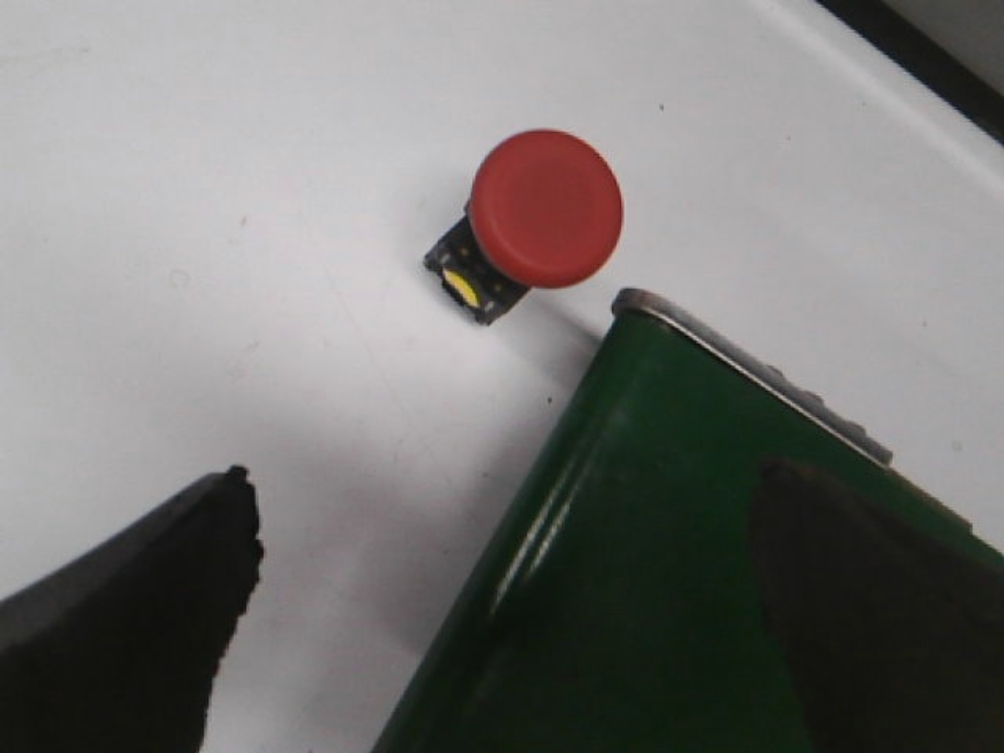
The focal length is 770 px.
the depth at the red button in centimetres? -> 18.5 centimetres
Any idea how wide the red button is in centimetres? -> 3.8 centimetres
